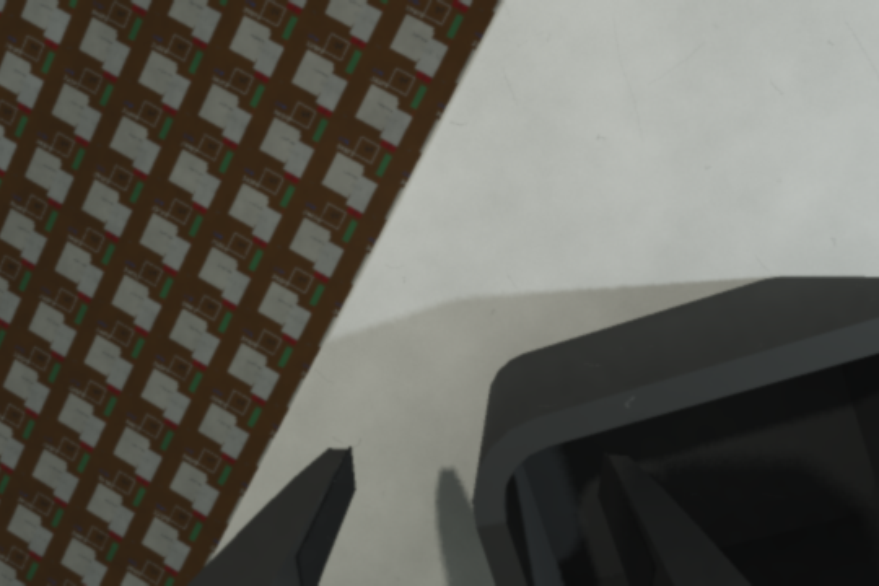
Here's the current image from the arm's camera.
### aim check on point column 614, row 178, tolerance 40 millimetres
No.

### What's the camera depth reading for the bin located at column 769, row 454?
153 millimetres.

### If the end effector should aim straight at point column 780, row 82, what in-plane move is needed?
Right 117 millimetres / up 115 millimetres.

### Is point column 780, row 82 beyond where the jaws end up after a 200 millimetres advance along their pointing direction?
No.

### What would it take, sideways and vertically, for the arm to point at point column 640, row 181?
Right 65 millimetres / up 78 millimetres.

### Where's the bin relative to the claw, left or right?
Right.

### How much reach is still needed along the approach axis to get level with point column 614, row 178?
75 millimetres.

